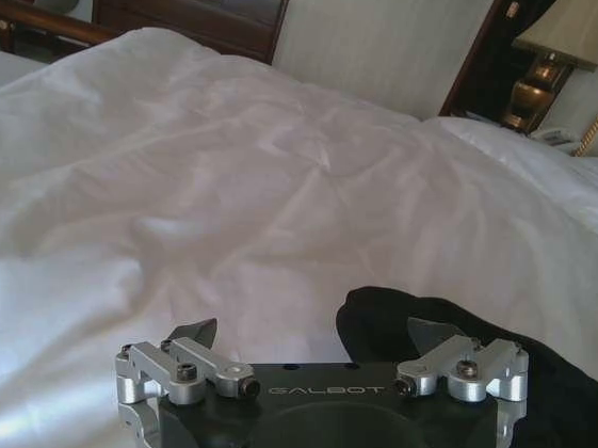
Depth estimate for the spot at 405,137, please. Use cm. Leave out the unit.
112.7
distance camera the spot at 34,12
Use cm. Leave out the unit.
125.6
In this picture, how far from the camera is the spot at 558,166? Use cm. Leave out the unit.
116.5
